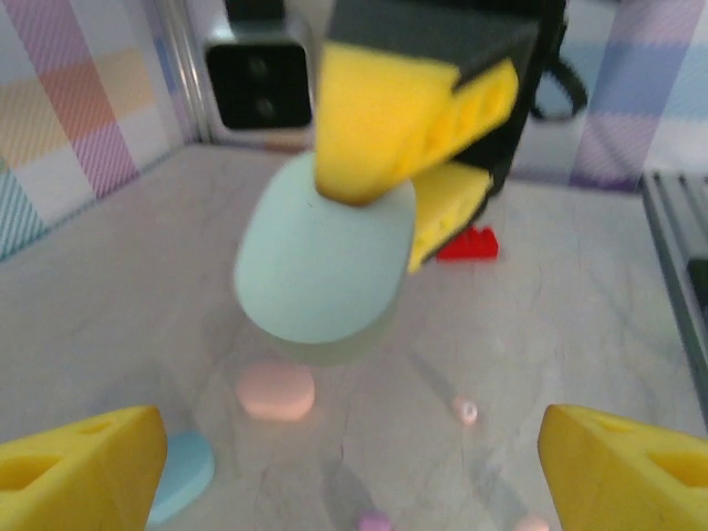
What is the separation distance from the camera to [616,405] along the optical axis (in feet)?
1.048

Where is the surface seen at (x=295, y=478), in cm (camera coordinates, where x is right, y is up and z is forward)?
(-3.5, -14.2, 28.9)

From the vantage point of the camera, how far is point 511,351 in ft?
1.198

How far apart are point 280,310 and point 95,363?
14.11 inches

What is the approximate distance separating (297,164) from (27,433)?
34.7cm

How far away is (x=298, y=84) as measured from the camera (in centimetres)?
17.6

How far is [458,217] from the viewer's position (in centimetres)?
15.3

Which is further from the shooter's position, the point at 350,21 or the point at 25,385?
the point at 25,385

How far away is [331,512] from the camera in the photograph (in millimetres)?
271

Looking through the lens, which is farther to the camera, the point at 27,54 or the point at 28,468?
the point at 27,54

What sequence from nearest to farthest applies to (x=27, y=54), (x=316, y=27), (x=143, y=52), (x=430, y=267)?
(x=316, y=27) < (x=430, y=267) < (x=27, y=54) < (x=143, y=52)

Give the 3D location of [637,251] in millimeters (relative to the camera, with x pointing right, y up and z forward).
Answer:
(313, 16, 464)

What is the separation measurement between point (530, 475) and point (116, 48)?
0.745 metres

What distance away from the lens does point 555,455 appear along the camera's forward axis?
0.082 metres

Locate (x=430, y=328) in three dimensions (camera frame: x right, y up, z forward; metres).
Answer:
(0.075, -0.055, 0.392)

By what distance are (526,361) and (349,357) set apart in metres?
0.301

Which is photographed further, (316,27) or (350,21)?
(316,27)

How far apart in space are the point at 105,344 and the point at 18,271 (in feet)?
0.645

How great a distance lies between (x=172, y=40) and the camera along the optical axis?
0.716 metres

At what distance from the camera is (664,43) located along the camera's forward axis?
1.709 ft

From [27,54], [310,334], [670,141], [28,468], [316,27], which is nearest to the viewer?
[28,468]

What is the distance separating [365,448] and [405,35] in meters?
0.272

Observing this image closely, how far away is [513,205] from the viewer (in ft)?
1.813
